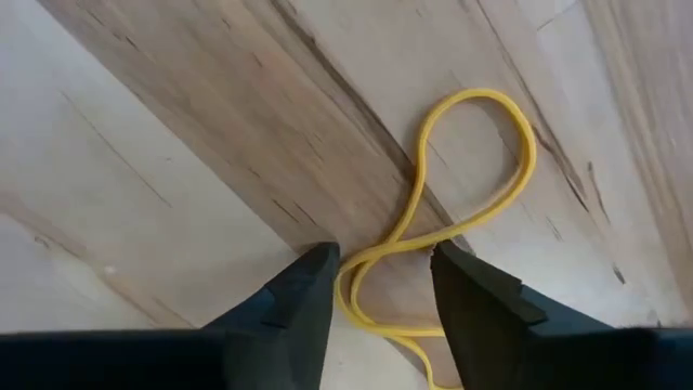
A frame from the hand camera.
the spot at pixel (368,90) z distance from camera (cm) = 9
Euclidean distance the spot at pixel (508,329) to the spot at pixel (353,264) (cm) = 5
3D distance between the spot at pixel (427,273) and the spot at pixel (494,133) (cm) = 5
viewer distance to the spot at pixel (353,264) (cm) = 11
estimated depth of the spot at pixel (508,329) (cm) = 6
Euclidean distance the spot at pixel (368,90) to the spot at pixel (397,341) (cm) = 9
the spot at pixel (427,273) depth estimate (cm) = 12
